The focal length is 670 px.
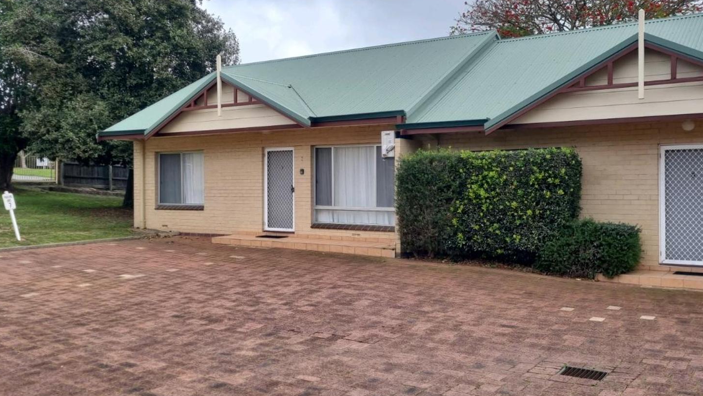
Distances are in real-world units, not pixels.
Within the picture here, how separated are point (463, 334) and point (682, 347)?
214cm

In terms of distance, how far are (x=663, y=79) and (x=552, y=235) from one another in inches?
120

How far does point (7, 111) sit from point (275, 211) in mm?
16510

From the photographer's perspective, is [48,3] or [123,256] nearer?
[123,256]

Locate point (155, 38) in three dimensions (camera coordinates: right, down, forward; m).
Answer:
(-6.55, -5.33, 22.01)

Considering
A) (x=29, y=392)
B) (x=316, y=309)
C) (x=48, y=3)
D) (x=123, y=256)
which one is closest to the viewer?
(x=29, y=392)

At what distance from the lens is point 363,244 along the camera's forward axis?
14.2 m

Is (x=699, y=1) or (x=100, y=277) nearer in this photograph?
(x=100, y=277)

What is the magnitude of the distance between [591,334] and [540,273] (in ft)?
14.0

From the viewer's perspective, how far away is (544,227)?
38.3ft

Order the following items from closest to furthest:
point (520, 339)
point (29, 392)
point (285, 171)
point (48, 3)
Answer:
point (29, 392), point (520, 339), point (285, 171), point (48, 3)

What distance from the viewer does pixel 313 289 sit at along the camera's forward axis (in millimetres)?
9890

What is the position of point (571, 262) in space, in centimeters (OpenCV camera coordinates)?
(364, 106, 1141)

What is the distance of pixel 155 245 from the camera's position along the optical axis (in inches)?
597

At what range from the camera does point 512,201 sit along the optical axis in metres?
11.8

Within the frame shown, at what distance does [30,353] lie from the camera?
638 cm

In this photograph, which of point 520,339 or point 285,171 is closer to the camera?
point 520,339

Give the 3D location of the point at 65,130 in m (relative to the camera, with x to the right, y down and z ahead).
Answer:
(-8.85, -2.09, 20.20)

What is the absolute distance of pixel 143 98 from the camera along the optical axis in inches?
870

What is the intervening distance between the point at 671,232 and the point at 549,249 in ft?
7.18

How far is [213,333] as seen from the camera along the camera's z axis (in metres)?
7.30

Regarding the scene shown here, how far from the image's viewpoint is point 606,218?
12.4 meters

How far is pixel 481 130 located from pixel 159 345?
7.88 metres
